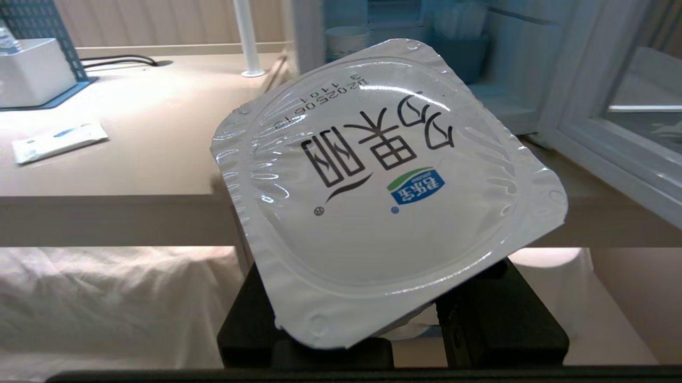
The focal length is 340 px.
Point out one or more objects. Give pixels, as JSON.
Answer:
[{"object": "cup", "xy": [384, 185]}]

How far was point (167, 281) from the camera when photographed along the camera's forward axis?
739mm

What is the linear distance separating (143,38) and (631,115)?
1.15 m

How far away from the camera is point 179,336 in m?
0.76

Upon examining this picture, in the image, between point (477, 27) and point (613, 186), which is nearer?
point (613, 186)

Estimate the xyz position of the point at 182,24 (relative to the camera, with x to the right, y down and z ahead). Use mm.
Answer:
(-448, -481, 982)

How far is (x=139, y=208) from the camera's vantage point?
1.528 ft

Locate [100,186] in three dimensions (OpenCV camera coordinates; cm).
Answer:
(-32.4, -1.0, 46.9)

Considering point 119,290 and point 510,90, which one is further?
point 119,290

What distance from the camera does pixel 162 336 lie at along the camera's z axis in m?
0.77

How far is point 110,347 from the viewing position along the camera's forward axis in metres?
0.79

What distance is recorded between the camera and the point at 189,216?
0.47m

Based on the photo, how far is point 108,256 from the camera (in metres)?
0.79

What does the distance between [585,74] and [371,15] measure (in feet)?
1.11

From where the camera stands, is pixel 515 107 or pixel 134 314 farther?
pixel 134 314

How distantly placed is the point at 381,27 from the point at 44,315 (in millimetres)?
949

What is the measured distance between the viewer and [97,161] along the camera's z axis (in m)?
0.53

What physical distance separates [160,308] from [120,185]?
15.46 inches
